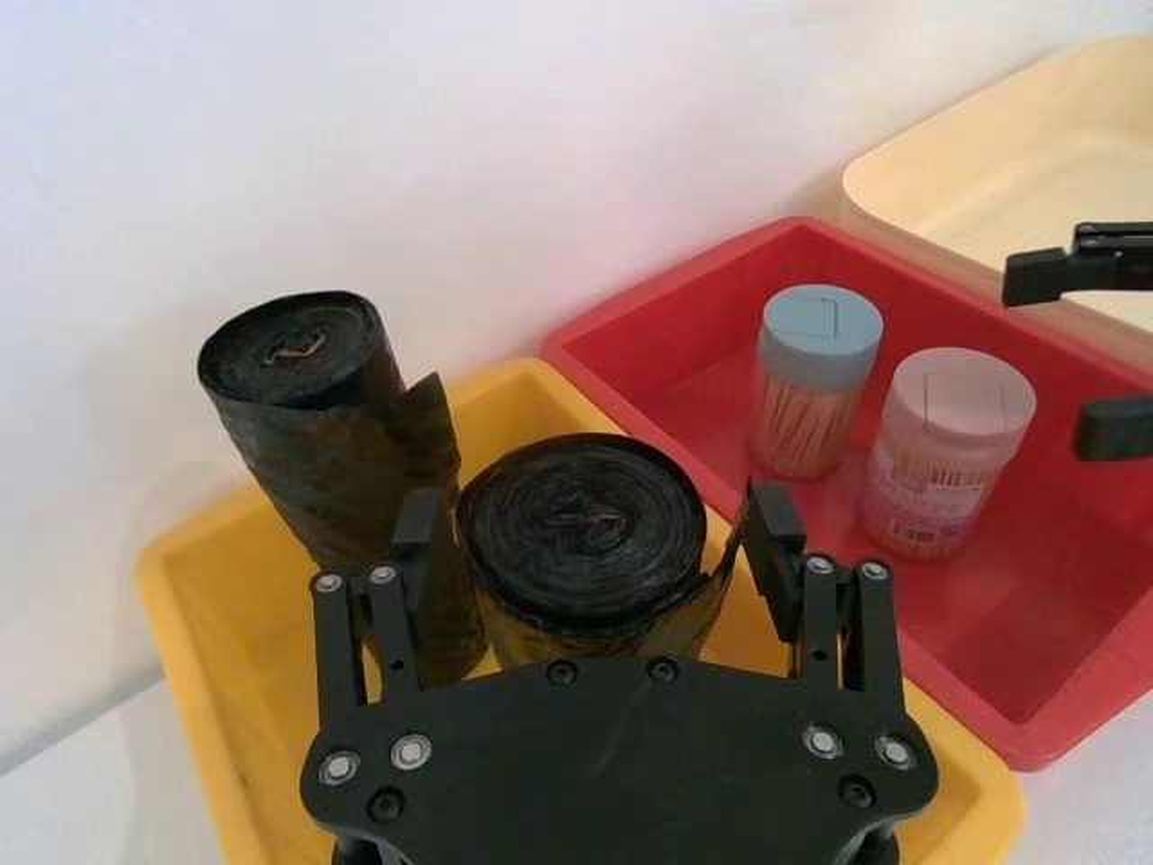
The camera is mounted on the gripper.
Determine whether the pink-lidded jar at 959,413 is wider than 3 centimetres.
Yes
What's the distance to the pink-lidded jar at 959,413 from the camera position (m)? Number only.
0.26
